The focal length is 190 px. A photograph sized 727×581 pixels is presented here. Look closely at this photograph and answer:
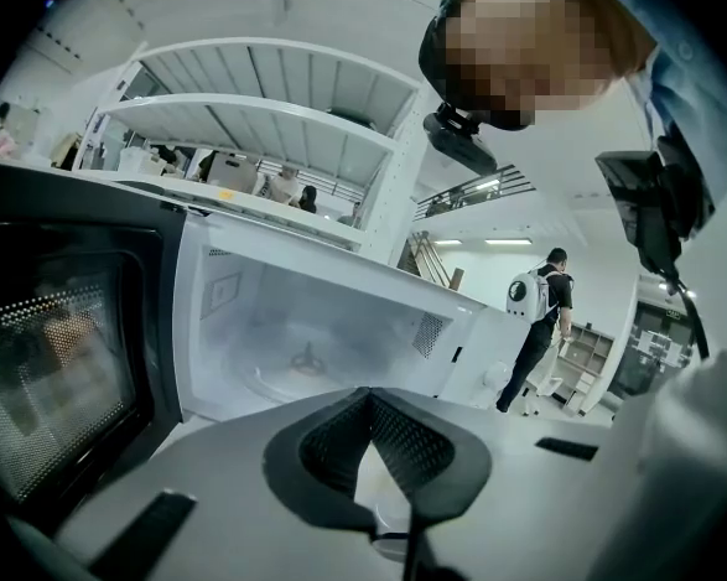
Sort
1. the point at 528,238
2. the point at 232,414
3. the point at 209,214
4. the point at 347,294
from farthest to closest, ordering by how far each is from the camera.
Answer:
the point at 528,238
the point at 347,294
the point at 232,414
the point at 209,214

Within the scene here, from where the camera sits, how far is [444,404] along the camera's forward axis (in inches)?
3.09

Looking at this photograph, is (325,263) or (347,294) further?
(347,294)

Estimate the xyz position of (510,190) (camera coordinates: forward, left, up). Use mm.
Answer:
(2887, -2910, 2031)

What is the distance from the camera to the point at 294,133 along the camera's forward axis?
733 mm

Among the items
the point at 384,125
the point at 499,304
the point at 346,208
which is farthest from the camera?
the point at 346,208

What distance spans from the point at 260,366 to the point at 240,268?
17.7 centimetres

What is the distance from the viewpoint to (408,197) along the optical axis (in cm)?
113.9

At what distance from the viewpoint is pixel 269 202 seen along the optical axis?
613 mm

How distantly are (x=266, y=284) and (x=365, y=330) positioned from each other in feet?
0.82

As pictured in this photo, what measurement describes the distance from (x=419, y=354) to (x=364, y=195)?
1.16 metres

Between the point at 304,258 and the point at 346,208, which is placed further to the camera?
the point at 346,208

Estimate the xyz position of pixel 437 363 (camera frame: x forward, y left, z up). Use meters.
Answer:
(0.219, -0.095, -0.093)

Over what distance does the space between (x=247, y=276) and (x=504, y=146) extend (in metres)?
2.45

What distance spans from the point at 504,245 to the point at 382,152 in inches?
172.38

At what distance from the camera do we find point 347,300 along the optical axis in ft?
1.43

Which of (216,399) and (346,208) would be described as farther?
(346,208)

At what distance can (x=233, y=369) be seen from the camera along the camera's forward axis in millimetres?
228

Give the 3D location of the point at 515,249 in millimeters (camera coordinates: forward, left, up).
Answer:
(3419, -3372, 940)

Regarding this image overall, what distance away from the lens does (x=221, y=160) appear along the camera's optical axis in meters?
0.75

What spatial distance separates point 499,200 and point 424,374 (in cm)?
397.0

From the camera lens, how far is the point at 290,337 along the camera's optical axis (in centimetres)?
38.5

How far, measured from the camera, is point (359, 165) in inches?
36.07
